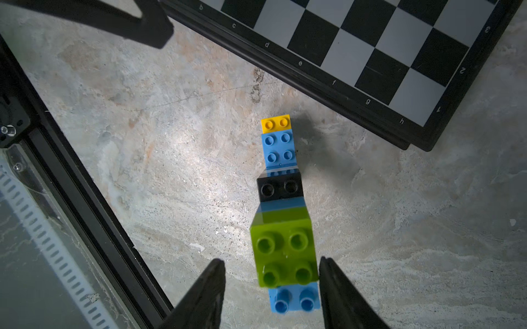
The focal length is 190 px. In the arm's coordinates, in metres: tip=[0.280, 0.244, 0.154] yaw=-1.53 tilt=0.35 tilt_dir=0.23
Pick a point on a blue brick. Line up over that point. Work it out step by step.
Blue brick: at (277, 142)
Going straight down, the gripper lands at: (269, 267)
Offset right in the image ≈ 0.001 m
Offset up in the image ≈ 0.058 m
Image right, in the arm's axes = (cos(yaw), sin(yaw)) = (cos(-1.53), sin(-1.53)) = (0.041, -0.999)
Image up, in the arm's axes = (-sin(yaw), cos(yaw)) = (0.999, 0.041)
Move = offset right * image right + offset up * image up = 0.001 * (0.041, -0.999) + 0.058 * (0.999, 0.041) = (0.058, 0.001) m
Target = tip + move = (0.280, 0.244) + (0.058, 0.001) = (0.338, 0.245) m
Length of the move = sqrt(0.058^2 + 0.001^2) = 0.058 m
Lined up to begin with (within 0.02 m)? 0.058 >= 0.02, so no
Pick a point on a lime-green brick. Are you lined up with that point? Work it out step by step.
Lime-green brick: at (280, 229)
Going straight down, the gripper lands at: (269, 267)
Offset right in the image ≈ 0.006 m
Offset up in the image ≈ 0.019 m
Image right, in the arm's axes = (cos(yaw), sin(yaw)) = (cos(-1.53), sin(-1.53)) = (0.041, -0.999)
Image up, in the arm's axes = (-sin(yaw), cos(yaw)) = (0.999, 0.041)
Move = offset right * image right + offset up * image up = 0.006 * (0.041, -0.999) + 0.019 * (0.999, 0.041) = (0.019, -0.005) m
Target = tip + move = (0.280, 0.244) + (0.019, -0.005) = (0.299, 0.239) m
Length of the move = sqrt(0.019^2 + (-0.005)^2) = 0.01965 m
Lined up (within 0.02 m)? 0.01965 < 0.02, so yes
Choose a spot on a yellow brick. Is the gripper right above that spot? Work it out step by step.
Yellow brick: at (277, 124)
Going straight down, the gripper lands at: (269, 267)
Offset right in the image ≈ 0.001 m
Offset up in the image ≈ 0.074 m
Image right, in the arm's axes = (cos(yaw), sin(yaw)) = (cos(-1.53), sin(-1.53)) = (0.041, -0.999)
Image up, in the arm's axes = (-sin(yaw), cos(yaw)) = (0.999, 0.041)
Move = offset right * image right + offset up * image up = 0.001 * (0.041, -0.999) + 0.074 * (0.999, 0.041) = (0.074, 0.002) m
Target = tip + move = (0.280, 0.244) + (0.074, 0.002) = (0.354, 0.246) m
Length of the move = sqrt(0.074^2 + 0.002^2) = 0.074 m
Lined up (within 0.02 m)? 0.074 >= 0.02, so no
